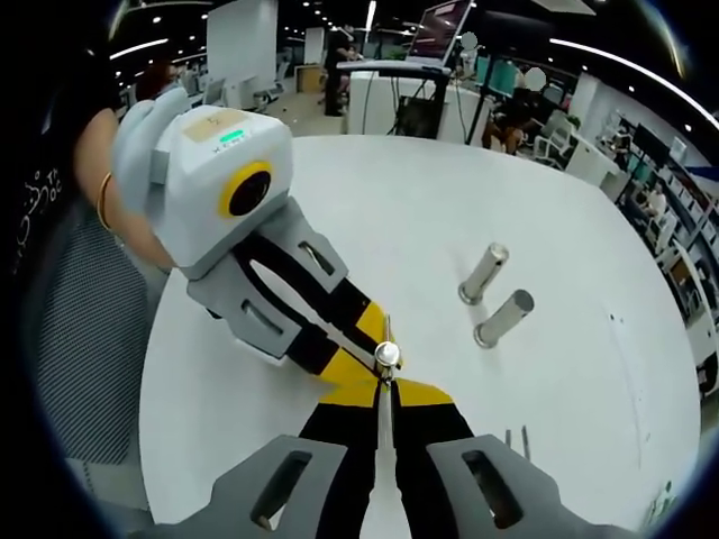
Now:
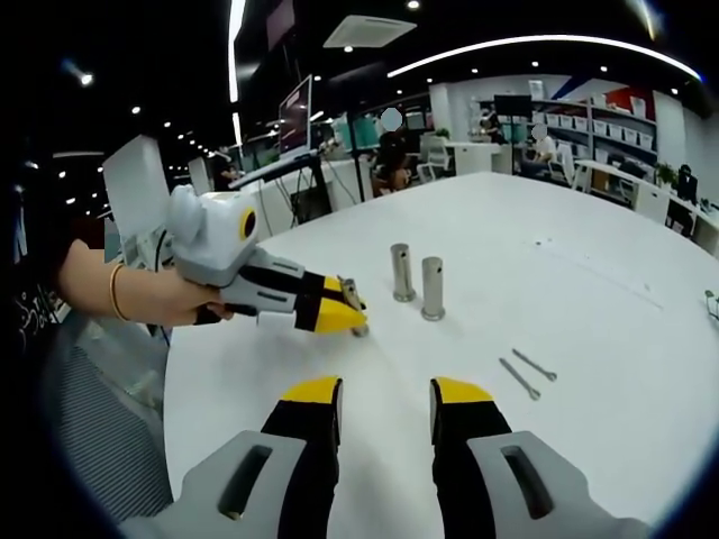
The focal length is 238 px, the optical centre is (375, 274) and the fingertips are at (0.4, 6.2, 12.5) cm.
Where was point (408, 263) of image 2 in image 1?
[497, 270]
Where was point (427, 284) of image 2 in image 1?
[503, 311]
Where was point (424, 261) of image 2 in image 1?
[518, 292]
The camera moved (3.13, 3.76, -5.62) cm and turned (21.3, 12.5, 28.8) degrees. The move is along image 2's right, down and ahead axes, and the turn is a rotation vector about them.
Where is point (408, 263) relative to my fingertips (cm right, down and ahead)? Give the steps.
Same point in image 1: (497, 270)
Lens distortion: too large to triangulate
Depth ~ 25.2 cm
Right of the camera = (x - centre x) * depth / focal length = (408 - 375) * 25.2 / 238 = 3.5 cm
Down from the camera = (y - centre y) * depth / focal length = (263 - 274) * 25.2 / 238 = -1.2 cm
From the fingertips = (right, down, depth) - fingertips = (3.5, -1.2, 25.2) - (0.4, 6.2, 12.5) = (3.1, -7.4, 12.7) cm
Is that point where the fingertips would close? no
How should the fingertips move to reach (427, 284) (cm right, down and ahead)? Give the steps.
Same point in image 1: (503, 311)
Lens distortion: significant, but it mostly cancels in the depth
Corrected for the turn = (503, 311) rotated by (-21.3, -12.5, -28.8) degrees = (474, 342)
Shift in y = 342 - 284 = 58 px
Pixels from centre = 342 - 274 = 68 px
Depth = (focal length * move down - pixels from centre * move ahead) / shift = (238 * 3.76 - 68 * (-5.62)) / 58 = (894.88 - (-382.16)) / 58 = 1277.04 / 58 = 22.0 cm
Right of the camera ~ 5.0 cm
Down from the camera ~ 0.9 cm
From the fingertips = (right, down, depth) - fingertips = (5.0, 0.9, 22.0) - (0.4, 6.2, 12.5) = (4.6, -5.3, 9.5) cm
Is that point where the fingertips would close? no
